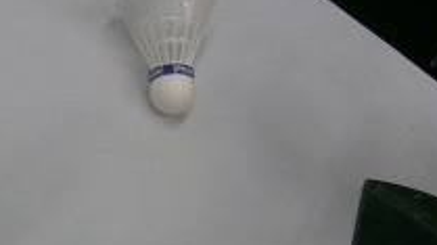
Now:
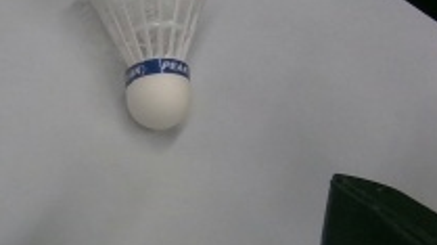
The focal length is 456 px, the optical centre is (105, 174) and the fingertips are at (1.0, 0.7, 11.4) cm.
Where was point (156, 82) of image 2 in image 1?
[171, 80]
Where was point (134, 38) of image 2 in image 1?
[156, 49]
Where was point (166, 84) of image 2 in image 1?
[177, 82]
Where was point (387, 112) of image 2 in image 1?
[343, 111]
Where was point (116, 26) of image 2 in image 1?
[142, 40]
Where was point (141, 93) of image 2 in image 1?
[159, 87]
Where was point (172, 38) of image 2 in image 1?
[183, 50]
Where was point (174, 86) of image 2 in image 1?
[183, 83]
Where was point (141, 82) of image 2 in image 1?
[160, 80]
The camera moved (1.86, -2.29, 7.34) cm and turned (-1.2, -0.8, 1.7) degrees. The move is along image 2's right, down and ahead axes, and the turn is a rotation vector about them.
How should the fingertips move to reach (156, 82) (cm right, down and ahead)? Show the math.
In image 1: (171, 80)
Lens distortion: small
Corrected for the turn = (171, 80) rotated by (1.2, 0.8, -1.7) degrees = (175, 68)
Disparity in x = 175 - 156 = 19 px
Pixels from centre = 175 - 105 = 70 px
Depth = (focal length × move right - pixels from centre × move ahead) / disparity = (456 × 1.86 - 70 × 7.34) / 19 = (848.16 - 513.8) / 19 = 334.36 / 19 = 17.6 cm
Right of the camera = (x - centre x) × depth / focal length = (156 - 105) × 17.6 / 456 = 2.0 cm
Down from the camera = (y - centre y) × depth / focal length = (82 - 174) × 17.6 / 456 = -3.6 cm
Offset = (right, down, depth) - fingertips = (2.0, -3.6, 17.6) - (1.0, 0.7, 11.4) = (1.0, -4.3, 6.2) cm
Would closing now pinch that exact spot? no
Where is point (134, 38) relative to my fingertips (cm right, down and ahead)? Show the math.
In image 1: (156, 49)
Lens distortion: small
Corrected for the turn = (156, 49) rotated by (1.2, 0.8, -1.7) degrees = (159, 37)
Disparity in x = 159 - 134 = 25 px
Pixels from centre = 159 - 105 = 54 px
Depth = (focal length × move right - pixels from centre × move ahead) / disparity = (456 × 1.86 - 54 × 7.34) / 25 = (848.16 - 396.36) / 25 = 451.8 / 25 = 18.1 cm
Right of the camera = (x - centre x) × depth / focal length = (134 - 105) × 18.1 / 456 = 1.2 cm
Down from the camera = (y - centre y) × depth / focal length = (38 - 174) × 18.1 / 456 = -5.4 cm
Offset = (right, down, depth) - fingertips = (1.2, -5.4, 18.1) - (1.0, 0.7, 11.4) = (0.2, -6.1, 6.7) cm
Would closing now pinch that exact spot? no
